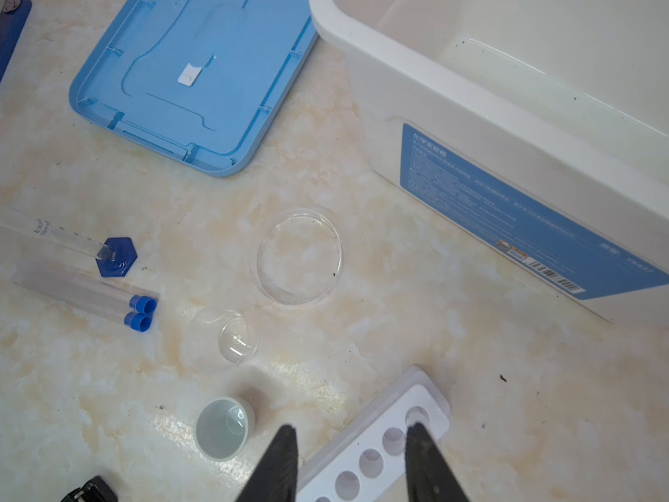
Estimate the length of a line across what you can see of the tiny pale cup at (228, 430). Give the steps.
Physical size ≈ 4.4 cm
Opposite edges: (199, 414), (246, 441)
Apparent size = √((246 - 199)² + (441 - 414)²) = 54 px
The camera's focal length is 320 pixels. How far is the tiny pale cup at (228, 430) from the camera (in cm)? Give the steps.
Depth = focal length × physical size / apparent size = 320 × 4.4 / 54 = 26.1 cm
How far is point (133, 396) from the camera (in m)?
0.305
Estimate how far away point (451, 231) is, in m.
0.316
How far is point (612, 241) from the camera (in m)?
0.183
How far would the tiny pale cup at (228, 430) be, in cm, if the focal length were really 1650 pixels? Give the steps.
Depth = focal length × physical size / apparent size = 1650 × 4.4 / 54 = 134.4 cm
